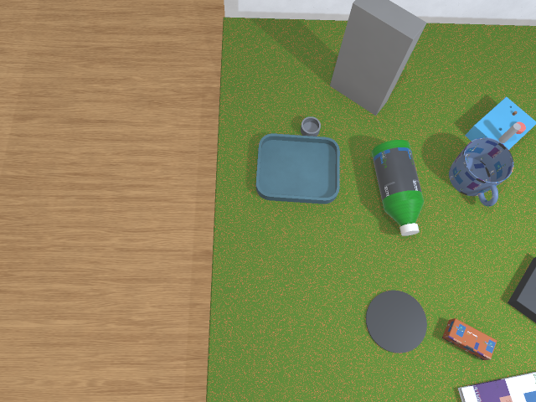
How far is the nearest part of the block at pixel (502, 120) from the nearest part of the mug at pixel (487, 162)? 1.9 centimeters
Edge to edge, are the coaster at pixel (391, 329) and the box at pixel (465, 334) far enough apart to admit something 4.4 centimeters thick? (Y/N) N
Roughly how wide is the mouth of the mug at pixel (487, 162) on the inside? 8.4 centimeters
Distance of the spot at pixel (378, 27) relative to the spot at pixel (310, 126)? 22.9 centimeters
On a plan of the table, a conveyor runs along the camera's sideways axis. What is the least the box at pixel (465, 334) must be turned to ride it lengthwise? 29°
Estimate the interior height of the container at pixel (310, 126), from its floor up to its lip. 1.5 centimeters
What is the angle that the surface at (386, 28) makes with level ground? 89°
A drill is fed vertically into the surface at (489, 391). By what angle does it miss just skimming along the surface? 90°
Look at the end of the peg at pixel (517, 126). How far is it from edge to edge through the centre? 1.3 centimeters
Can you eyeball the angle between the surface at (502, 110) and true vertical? 90°
